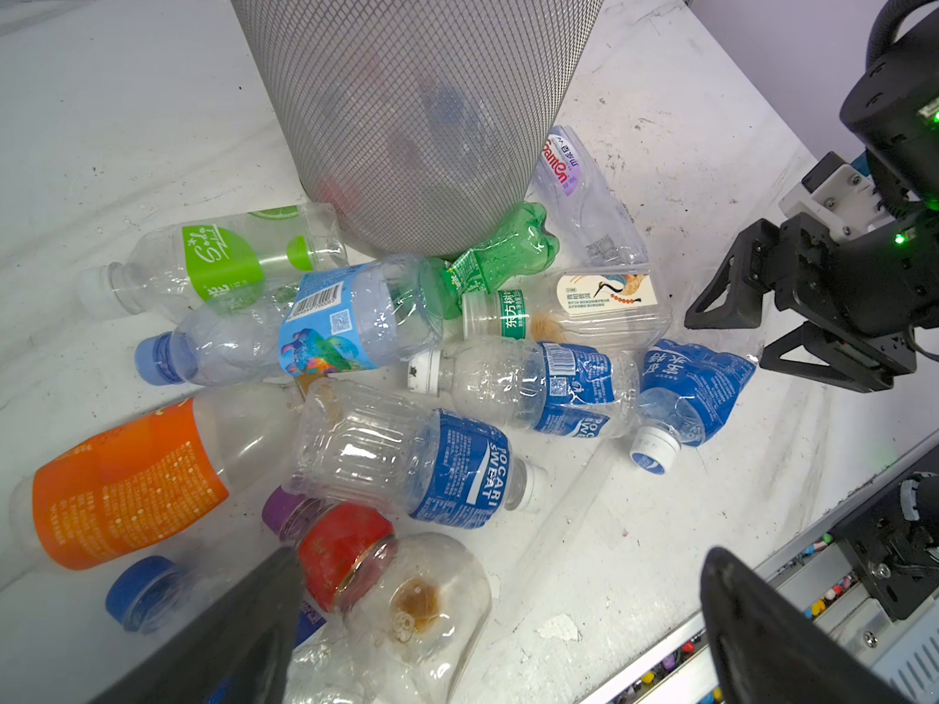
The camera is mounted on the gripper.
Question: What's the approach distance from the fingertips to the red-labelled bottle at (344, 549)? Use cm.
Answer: The red-labelled bottle at (344, 549) is 9.1 centimetres ahead.

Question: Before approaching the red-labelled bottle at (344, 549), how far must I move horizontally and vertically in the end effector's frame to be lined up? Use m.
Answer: It's 0.089 metres left and 0.107 metres down.

